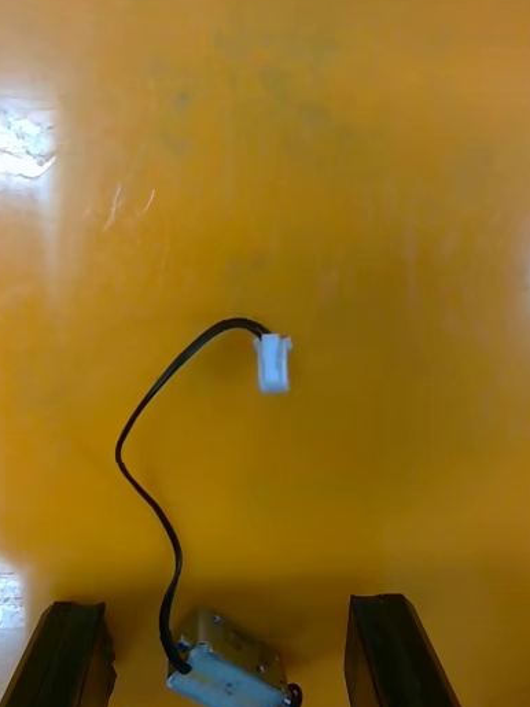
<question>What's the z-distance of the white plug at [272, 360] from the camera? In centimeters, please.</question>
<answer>9 cm</answer>
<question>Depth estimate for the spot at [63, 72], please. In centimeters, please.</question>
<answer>8 cm</answer>
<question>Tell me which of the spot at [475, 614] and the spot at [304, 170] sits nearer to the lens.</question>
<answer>the spot at [304, 170]</answer>
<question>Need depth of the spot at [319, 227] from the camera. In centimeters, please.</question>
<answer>9 cm</answer>
